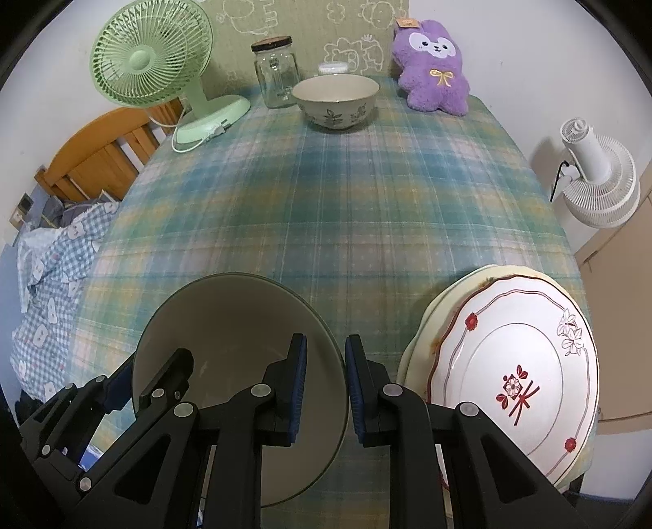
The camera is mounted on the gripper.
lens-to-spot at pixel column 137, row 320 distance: 8.8 in
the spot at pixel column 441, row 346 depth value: 5.4 in
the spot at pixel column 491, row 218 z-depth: 9.2 in
